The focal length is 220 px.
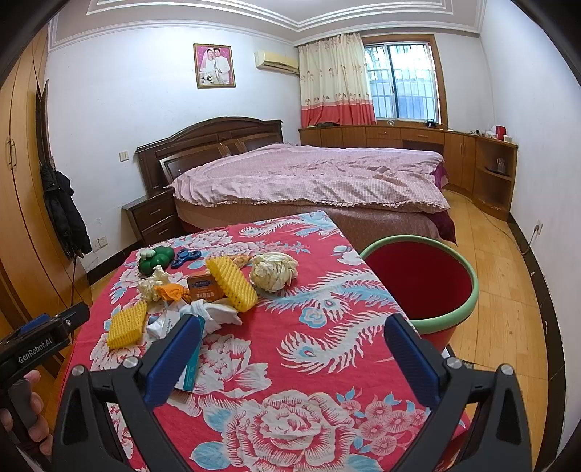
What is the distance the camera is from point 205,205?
1.40 meters

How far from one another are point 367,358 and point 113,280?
0.56 metres

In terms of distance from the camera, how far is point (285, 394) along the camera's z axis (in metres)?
0.18

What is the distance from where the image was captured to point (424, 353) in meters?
0.07

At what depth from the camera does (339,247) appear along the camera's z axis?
0.41m

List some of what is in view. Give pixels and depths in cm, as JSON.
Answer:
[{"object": "tabletop", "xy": [308, 363], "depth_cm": 21.3}, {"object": "red bin", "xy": [417, 283], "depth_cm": 45.4}]

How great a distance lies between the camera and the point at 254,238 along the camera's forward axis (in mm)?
490

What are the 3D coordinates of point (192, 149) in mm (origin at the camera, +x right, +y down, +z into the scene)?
(-1043, -1083, 1994)

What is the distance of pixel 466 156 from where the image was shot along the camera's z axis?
184.4cm

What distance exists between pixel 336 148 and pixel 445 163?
146.7cm

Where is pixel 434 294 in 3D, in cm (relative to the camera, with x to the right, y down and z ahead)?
(32.9, 9.7, 43.0)

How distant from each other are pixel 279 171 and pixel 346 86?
241.1 centimetres

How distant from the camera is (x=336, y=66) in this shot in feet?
8.27

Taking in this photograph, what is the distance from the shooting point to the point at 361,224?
0.82 metres

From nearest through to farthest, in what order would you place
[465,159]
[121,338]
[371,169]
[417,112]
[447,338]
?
[121,338] → [447,338] → [371,169] → [465,159] → [417,112]

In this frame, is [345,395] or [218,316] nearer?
[345,395]

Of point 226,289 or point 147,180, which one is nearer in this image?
point 226,289

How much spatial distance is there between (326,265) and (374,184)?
62.7cm
